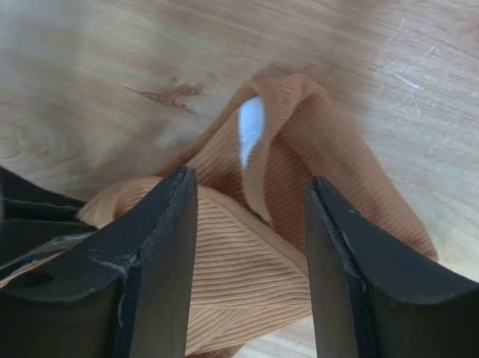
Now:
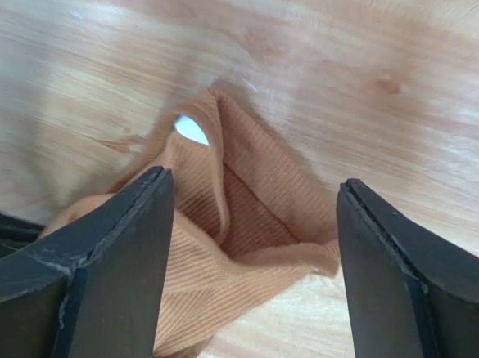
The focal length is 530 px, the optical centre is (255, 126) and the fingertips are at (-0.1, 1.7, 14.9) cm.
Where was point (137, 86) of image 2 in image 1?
[189, 27]
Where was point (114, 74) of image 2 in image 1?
[160, 12]
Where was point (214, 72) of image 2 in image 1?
[285, 12]
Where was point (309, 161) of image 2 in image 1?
[390, 117]
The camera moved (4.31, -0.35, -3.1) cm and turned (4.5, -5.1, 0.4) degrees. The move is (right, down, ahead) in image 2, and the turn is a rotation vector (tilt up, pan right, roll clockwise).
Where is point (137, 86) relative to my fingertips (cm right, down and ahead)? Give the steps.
In image 1: (189, 27)
Lens distortion: small
With the camera's turn undone = (189, 27) rotated by (-4.5, 5.1, -0.4) degrees = (236, 70)
Shift in x = 236 − 137 = 99 px
Pixels from centre = 236 − 255 = -19 px
Depth = (focal length × move right − pixels from centre × move ahead) / shift = (530 × 4.31 − (-19) × (-3.1)) / 99 = (2284.3 − 58.9) / 99 = 2225.4 / 99 = 22.5 cm
Right of the camera = (x − centre x) × depth / focal length = (137 − 255) × 22.5 / 530 = -5.0 cm
Down from the camera = (y − centre y) × depth / focal length = (86 − 126) × 22.5 / 530 = -1.7 cm
From the fingertips = (right, down, depth) − fingertips = (-5.0, -1.7, 22.5) − (-0.1, 1.7, 14.9) = (-4.9, -3.4, 7.6) cm
If I closed now, would that point be between the fingertips? no
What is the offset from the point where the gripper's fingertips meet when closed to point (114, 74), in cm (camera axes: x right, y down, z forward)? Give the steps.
In image 1: (160, 12)
Lens distortion: small
With the camera's turn undone = (160, 12) rotated by (-4.5, 5.1, -0.4) degrees = (208, 57)
Shift in x = 208 − 114 = 94 px
Pixels from centre = 208 − 255 = -47 px
Depth = (focal length × move right − pixels from centre × move ahead) / shift = (530 × 4.31 − (-47) × (-3.1)) / 94 = (2284.3 − 145.7) / 94 = 2138.6 / 94 = 22.8 cm
Right of the camera = (x − centre x) × depth / focal length = (114 − 255) × 22.8 / 530 = -6.1 cm
Down from the camera = (y − centre y) × depth / focal length = (74 − 126) × 22.8 / 530 = -2.2 cm
From the fingertips = (right, down, depth) − fingertips = (-6.1, -2.2, 22.8) − (-0.1, 1.7, 14.9) = (-6.0, -3.9, 7.9) cm
If I closed now, would that point be between the fingertips? no
